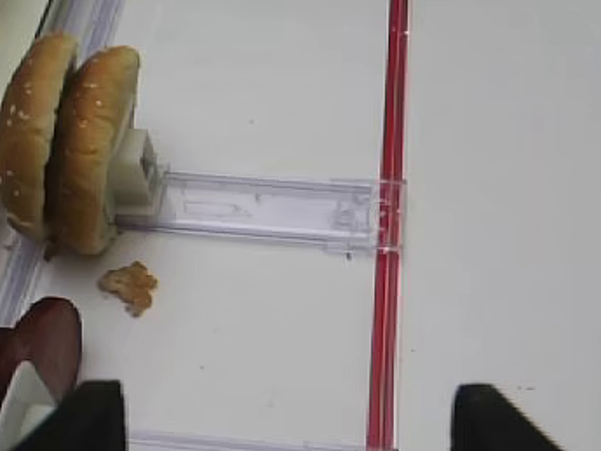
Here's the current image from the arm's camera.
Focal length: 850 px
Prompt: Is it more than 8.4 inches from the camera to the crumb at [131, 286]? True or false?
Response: true

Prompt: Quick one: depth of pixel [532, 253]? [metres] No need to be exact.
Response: roughly 0.38 metres

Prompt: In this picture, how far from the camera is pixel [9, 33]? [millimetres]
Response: roughly 455 millimetres

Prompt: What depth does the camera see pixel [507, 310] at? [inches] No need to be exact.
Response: roughly 14 inches

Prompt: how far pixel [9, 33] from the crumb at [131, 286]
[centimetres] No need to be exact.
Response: roughly 18 centimetres

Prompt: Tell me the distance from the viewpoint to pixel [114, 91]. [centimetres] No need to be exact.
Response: roughly 34 centimetres

